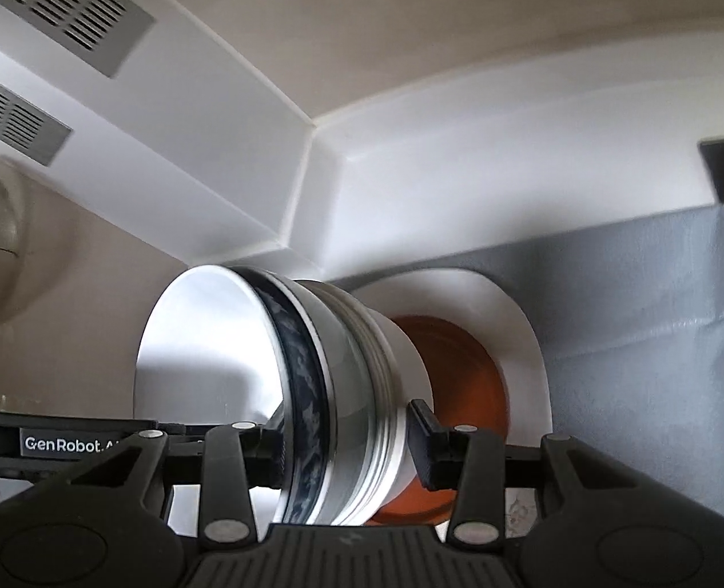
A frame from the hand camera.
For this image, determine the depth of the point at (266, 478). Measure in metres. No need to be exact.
0.10 m

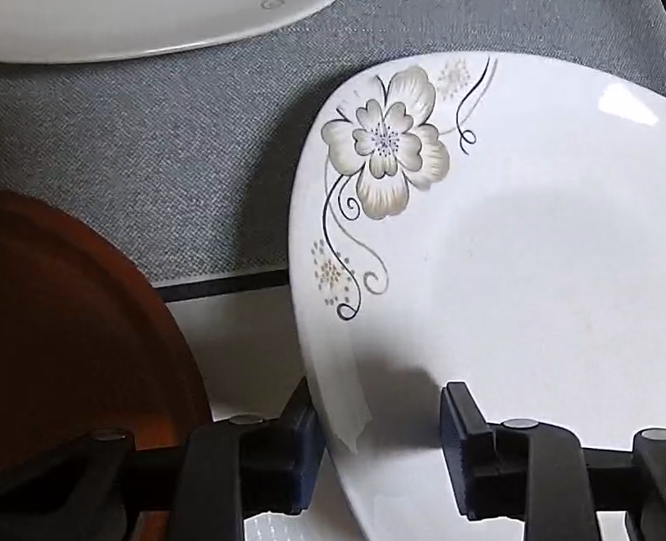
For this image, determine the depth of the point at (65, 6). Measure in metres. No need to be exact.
0.17 m

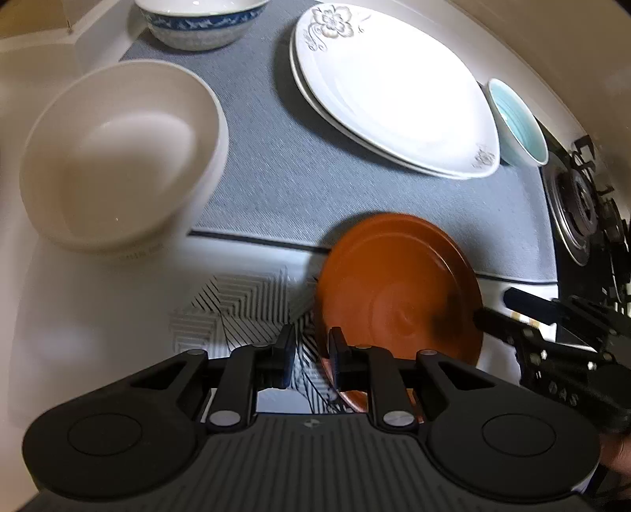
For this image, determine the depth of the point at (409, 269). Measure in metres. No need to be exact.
0.19 m

